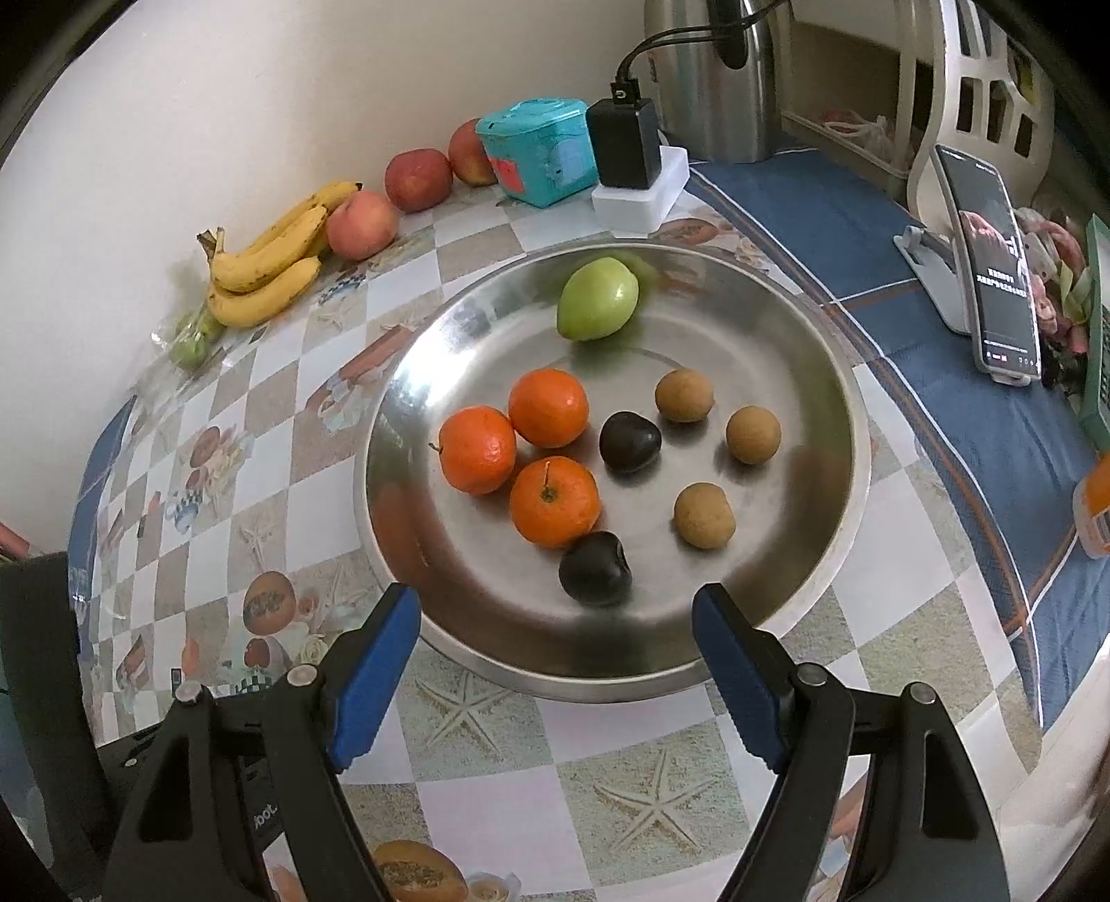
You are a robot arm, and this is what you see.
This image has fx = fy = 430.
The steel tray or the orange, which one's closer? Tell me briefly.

The steel tray is closer to the camera.

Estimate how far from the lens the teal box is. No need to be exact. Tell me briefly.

Somewhere near 26 cm.

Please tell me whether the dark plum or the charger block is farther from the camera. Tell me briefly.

I'd go with the charger block.

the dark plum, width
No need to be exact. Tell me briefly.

Maybe 3 cm.

